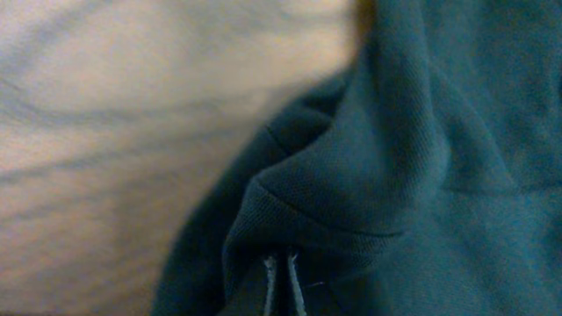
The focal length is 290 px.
| camera range to pixel (240,153) (cm) | 11.2 |
| camera range to pixel (46,211) (cm) | 10.0 |
| camera range to pixel (58,132) (cm) | 10.7 |
| camera range to pixel (25,288) (cm) | 9.3 |
